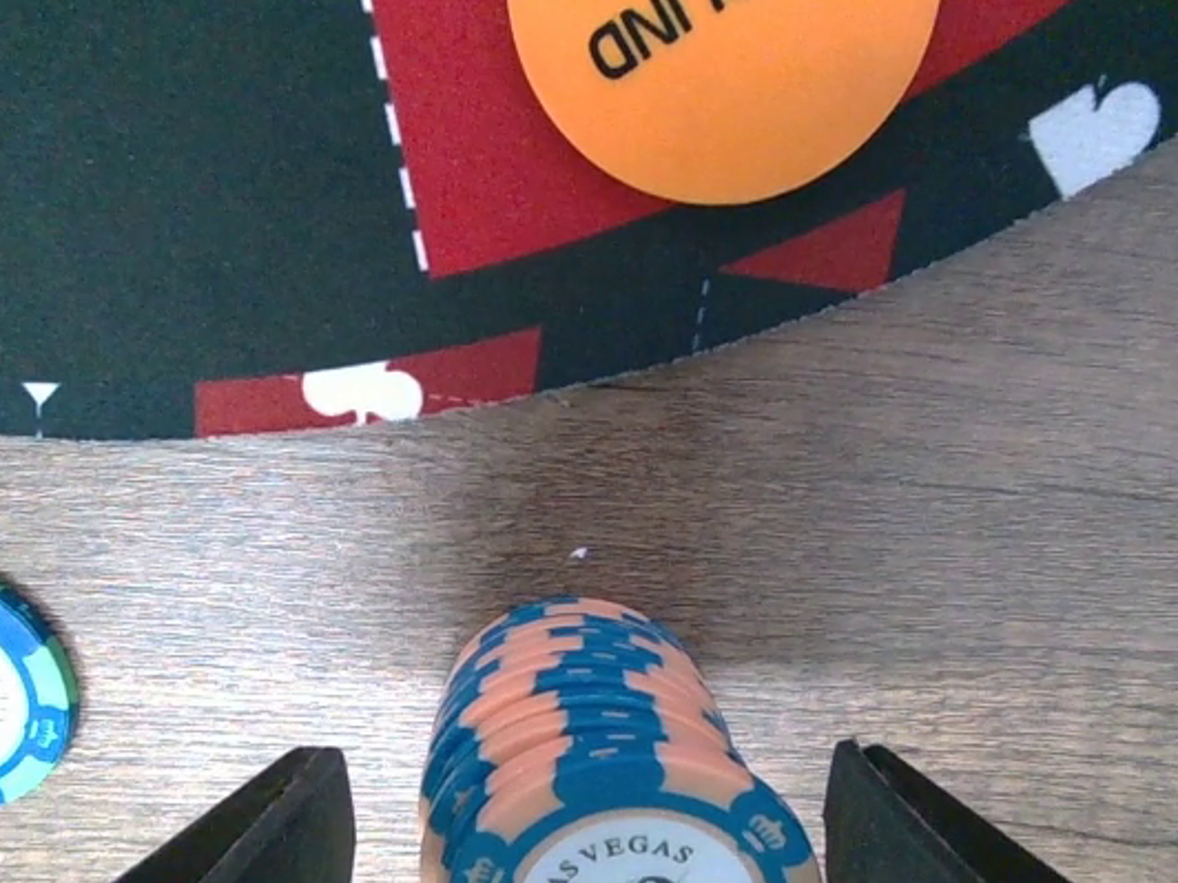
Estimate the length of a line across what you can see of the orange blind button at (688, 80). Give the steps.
Actual size: about 4.4 cm
Endpoints: (528, 80), (911, 80)
Size in the image = 911 - 528 = 383 px
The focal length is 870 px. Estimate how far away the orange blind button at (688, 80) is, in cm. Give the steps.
Depth = focal length * actual size / size in the image = 870 * 4.4 / 383 = 10.0 cm
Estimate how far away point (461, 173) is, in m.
0.11
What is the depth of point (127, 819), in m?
0.14
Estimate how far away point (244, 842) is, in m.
0.07
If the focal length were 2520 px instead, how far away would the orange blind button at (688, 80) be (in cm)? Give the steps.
Depth = focal length * actual size / size in the image = 2520 * 4.4 / 383 = 29.0 cm
